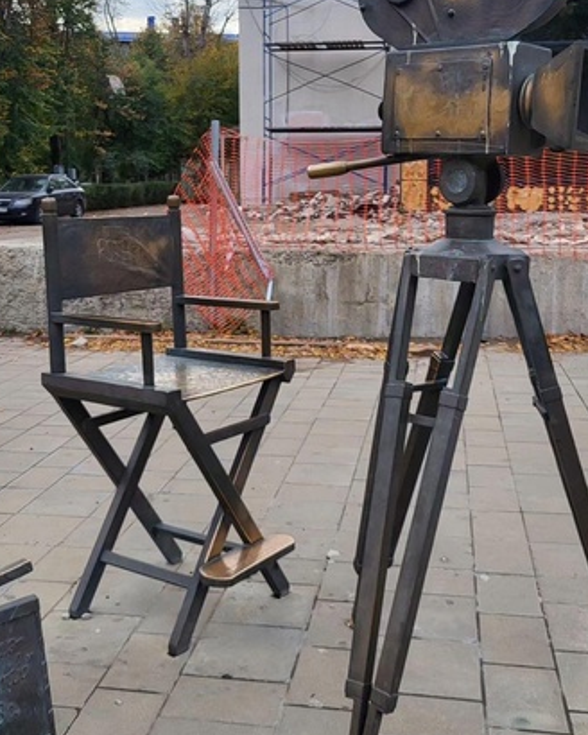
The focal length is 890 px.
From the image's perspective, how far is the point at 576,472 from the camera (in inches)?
91.1

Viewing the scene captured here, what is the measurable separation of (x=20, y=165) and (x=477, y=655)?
2844cm

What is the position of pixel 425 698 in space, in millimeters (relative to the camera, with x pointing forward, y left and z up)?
(2595, -372, -937)

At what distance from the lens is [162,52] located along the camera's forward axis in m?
41.3

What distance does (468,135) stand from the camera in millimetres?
2044

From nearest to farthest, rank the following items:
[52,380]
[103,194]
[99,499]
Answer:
1. [52,380]
2. [99,499]
3. [103,194]

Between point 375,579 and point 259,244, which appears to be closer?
point 375,579

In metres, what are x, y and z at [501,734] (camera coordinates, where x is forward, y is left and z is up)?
(2.44, -0.55, -0.97)

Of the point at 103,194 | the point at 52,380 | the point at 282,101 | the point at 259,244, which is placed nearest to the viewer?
the point at 52,380

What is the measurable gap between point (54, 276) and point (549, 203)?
22.4 ft

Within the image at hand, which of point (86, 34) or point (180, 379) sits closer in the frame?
point (180, 379)

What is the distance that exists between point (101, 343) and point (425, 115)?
590 cm

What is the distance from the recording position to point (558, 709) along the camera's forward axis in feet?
8.38

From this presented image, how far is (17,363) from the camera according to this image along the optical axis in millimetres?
6945

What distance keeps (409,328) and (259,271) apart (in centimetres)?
531

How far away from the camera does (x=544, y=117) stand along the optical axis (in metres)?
1.97

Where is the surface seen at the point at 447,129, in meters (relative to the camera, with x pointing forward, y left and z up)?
(2.08, -0.36, 0.56)

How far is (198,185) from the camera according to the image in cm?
771

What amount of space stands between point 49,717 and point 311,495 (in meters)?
1.97

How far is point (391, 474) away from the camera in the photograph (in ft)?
6.97

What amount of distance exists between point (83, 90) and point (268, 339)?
3160cm

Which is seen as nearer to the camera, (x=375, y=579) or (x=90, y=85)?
(x=375, y=579)

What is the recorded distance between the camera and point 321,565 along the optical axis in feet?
11.3
